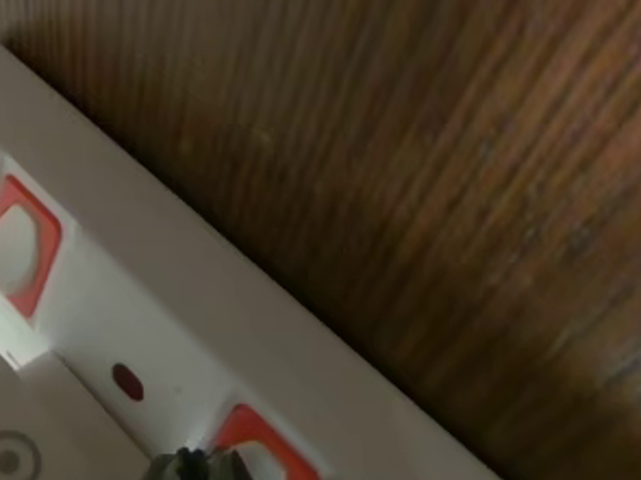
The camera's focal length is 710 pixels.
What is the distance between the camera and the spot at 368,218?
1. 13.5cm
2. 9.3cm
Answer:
2
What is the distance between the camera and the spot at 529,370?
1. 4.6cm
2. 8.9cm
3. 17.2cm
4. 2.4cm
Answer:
2
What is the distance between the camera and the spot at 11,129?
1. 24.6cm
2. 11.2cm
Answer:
2
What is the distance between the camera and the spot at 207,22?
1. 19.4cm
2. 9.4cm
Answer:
2
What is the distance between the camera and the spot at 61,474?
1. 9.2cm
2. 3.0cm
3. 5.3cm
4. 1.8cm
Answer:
1
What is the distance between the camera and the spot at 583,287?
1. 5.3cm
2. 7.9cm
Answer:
2
